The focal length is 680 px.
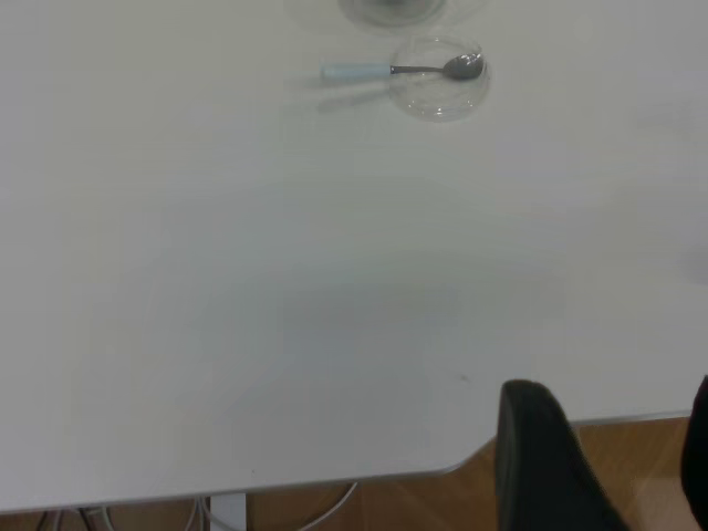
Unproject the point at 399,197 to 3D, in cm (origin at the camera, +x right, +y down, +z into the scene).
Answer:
(3.0, -6.0, 53.6)

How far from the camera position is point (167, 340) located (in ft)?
1.591

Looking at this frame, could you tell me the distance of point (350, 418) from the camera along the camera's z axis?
18.20 inches

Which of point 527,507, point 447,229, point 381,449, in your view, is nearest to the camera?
point 527,507

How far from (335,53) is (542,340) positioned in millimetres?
305

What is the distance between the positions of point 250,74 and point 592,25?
0.306 m

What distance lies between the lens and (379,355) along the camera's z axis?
481 mm

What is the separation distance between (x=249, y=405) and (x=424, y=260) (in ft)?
0.547

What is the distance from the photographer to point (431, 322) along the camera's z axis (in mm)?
492

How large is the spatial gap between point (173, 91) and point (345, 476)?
0.350 meters

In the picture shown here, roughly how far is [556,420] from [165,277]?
437mm

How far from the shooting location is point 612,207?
533 mm

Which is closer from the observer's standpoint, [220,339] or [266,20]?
[220,339]

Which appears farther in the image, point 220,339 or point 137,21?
point 137,21

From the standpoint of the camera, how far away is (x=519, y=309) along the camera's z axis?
1.629ft

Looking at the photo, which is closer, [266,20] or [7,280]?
[7,280]

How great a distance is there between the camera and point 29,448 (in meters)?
0.453

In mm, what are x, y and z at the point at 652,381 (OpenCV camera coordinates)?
(202, 75, 475)

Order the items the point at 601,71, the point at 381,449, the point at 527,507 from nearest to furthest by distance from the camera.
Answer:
the point at 527,507 < the point at 381,449 < the point at 601,71

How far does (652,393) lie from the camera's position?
0.472m

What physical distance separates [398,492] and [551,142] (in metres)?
0.802

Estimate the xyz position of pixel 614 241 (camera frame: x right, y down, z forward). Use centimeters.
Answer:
(19.3, -2.4, 52.0)

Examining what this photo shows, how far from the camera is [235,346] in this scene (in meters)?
0.483
